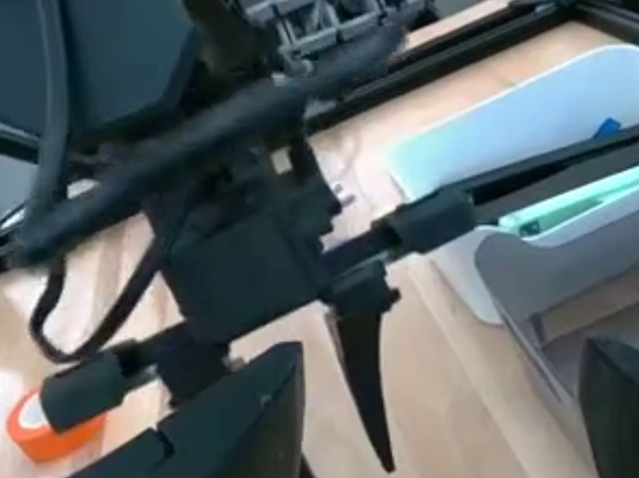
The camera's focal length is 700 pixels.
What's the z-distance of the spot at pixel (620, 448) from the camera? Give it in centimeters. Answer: 8.9 centimeters
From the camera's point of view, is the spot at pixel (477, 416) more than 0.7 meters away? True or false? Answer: false
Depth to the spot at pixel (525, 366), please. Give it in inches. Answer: 14.9 inches
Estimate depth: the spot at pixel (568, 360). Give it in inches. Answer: 14.6 inches
